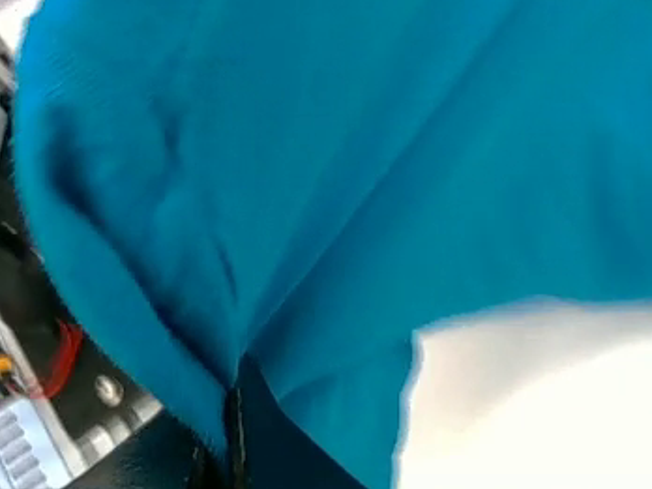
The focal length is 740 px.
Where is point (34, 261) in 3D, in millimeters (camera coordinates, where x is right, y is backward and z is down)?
(-148, -357, 8)

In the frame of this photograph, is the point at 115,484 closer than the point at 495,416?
Yes

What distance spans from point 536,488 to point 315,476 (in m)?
0.305

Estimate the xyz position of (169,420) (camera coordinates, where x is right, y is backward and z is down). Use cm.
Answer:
(-2.3, -10.6, 2.6)

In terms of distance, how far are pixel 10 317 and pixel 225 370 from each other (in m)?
0.317

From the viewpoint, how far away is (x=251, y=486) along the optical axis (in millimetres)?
82

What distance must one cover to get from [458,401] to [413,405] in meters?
0.023

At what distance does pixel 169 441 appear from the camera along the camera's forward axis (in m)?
0.097

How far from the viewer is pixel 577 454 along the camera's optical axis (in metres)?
0.367

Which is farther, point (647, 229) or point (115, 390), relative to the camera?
point (115, 390)

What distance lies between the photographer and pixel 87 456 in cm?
39.3

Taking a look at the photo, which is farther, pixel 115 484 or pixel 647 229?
pixel 647 229

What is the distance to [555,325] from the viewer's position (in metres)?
0.404

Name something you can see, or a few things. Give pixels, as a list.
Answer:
- teal t-shirt [431, 74]

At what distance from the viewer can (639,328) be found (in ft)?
1.302

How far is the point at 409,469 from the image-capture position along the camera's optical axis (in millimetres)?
372

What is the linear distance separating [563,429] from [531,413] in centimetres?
1.7

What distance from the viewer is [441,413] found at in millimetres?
386
